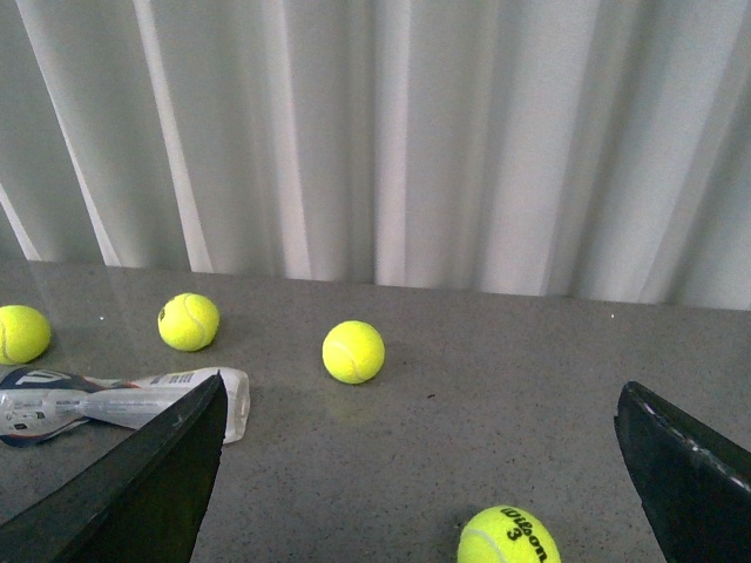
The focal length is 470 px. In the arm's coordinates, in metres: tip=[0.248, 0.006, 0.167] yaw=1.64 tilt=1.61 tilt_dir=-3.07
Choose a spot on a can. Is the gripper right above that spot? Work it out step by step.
Can: at (116, 398)
Spot straight below the gripper: below the picture
Offset right in the picture ≈ -0.238 m
Offset up in the picture ≈ 0.230 m
Picture right, in the arm's axes = (cos(yaw), sin(yaw)) = (cos(1.64), sin(1.64)) = (-0.069, 0.998)
Picture up, in the arm's axes = (-sin(yaw), cos(yaw)) = (-0.998, -0.069)
Move = offset right * picture right + offset up * picture up = -0.238 * (-0.069, 0.998) + 0.230 * (-0.998, -0.069) = (-0.213, -0.253) m
Goal = tip + move = (0.248, 0.006) + (-0.213, -0.253) = (0.035, -0.247) m
Length of the move = sqrt((-0.213)^2 + (-0.253)^2) = 0.331 m
Lined up (within 0.02 m)? 0.331 >= 0.02, so no
